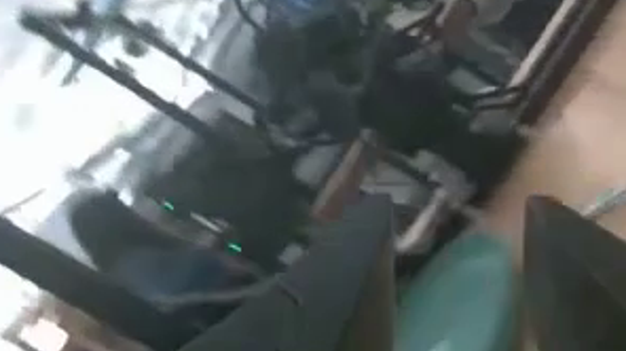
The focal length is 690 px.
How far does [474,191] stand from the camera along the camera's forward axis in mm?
761

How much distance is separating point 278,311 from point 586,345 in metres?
0.037

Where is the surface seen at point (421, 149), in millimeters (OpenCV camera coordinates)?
(121, -29, 749)

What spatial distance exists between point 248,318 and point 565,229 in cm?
4.3

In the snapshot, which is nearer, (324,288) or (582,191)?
(324,288)

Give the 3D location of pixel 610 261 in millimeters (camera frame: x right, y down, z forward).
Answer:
(35, 10, 77)

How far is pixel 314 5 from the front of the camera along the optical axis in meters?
0.625

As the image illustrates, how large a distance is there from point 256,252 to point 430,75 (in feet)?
5.615

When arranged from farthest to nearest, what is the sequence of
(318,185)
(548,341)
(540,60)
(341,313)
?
(318,185)
(540,60)
(548,341)
(341,313)

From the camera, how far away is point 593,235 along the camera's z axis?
8.4 centimetres

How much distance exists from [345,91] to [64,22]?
2.162 meters

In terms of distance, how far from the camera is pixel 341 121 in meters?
0.601

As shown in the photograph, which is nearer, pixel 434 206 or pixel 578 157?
pixel 578 157

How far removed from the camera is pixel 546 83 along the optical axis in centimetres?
72.3

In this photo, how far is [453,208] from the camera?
0.760 metres

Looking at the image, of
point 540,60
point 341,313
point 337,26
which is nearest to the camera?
point 341,313

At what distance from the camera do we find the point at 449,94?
2.438ft

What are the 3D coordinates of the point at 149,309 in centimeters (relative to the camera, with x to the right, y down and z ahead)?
(-17.8, 14.7, 81.5)

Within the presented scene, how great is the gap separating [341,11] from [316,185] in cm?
168.8

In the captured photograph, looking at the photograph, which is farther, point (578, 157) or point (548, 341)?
point (578, 157)

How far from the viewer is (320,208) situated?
213.3 cm

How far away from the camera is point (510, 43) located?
2504mm

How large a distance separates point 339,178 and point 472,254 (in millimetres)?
1461
